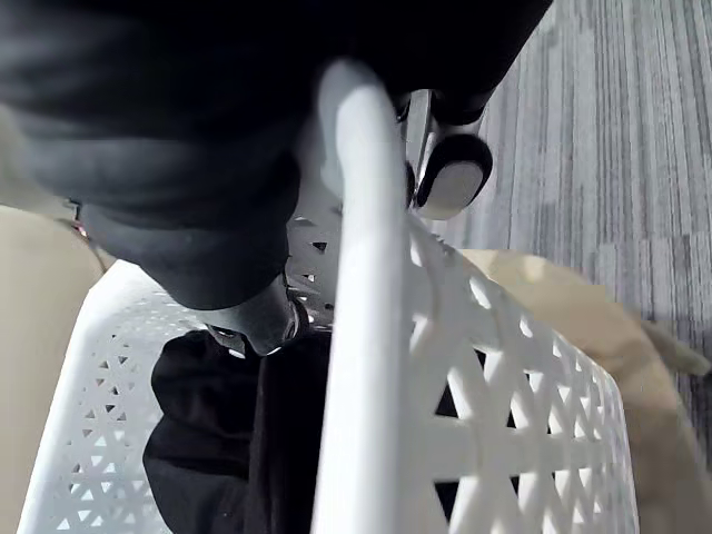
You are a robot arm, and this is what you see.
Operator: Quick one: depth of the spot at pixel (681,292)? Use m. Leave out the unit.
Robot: 0.415
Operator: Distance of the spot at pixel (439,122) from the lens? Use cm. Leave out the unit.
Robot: 8.9
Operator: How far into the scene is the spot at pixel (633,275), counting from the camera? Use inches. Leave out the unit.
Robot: 18.0
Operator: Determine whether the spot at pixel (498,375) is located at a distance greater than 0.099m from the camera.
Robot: No.
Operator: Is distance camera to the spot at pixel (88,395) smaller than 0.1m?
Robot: No.
